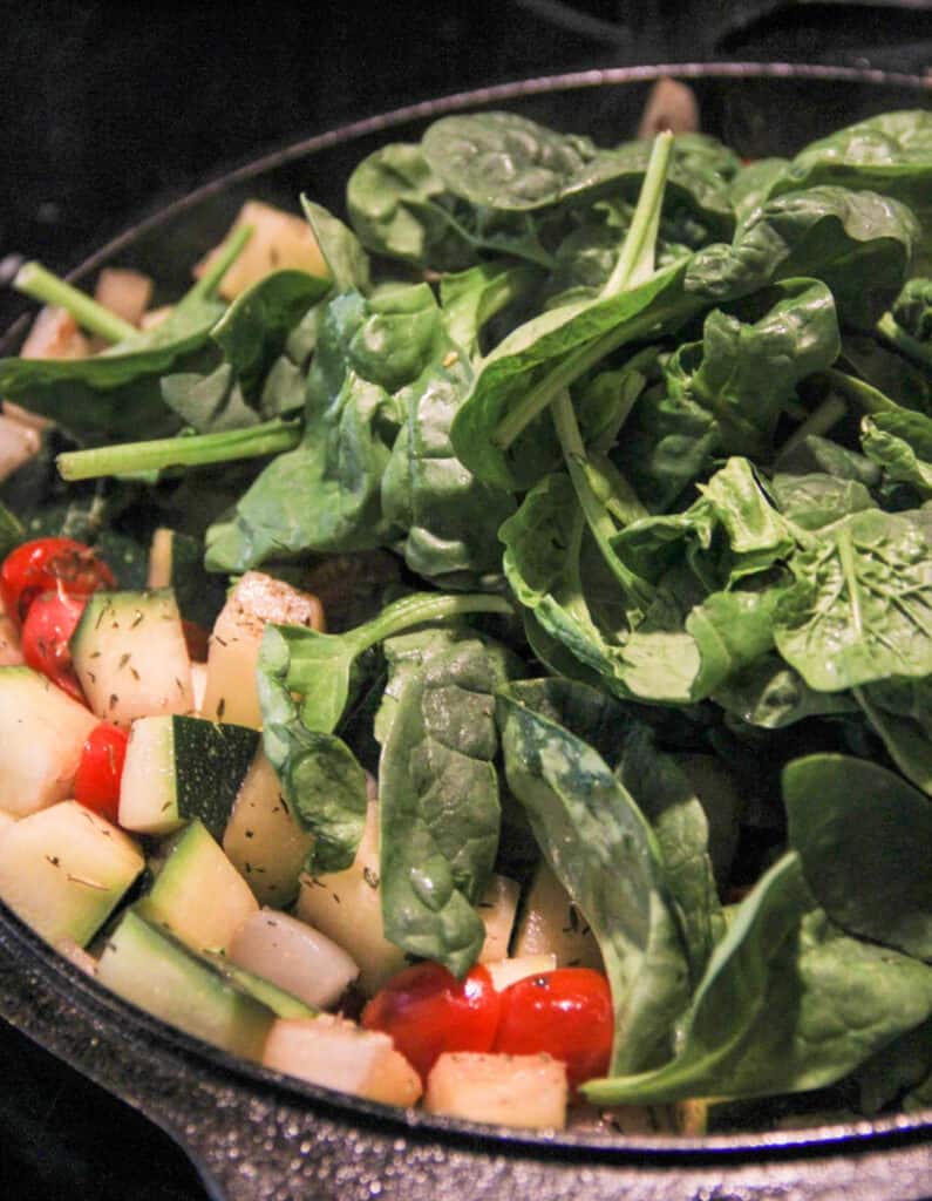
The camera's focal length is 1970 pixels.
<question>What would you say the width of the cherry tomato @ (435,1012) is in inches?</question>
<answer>0.9 inches</answer>
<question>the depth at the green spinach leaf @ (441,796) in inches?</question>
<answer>12.7 inches</answer>
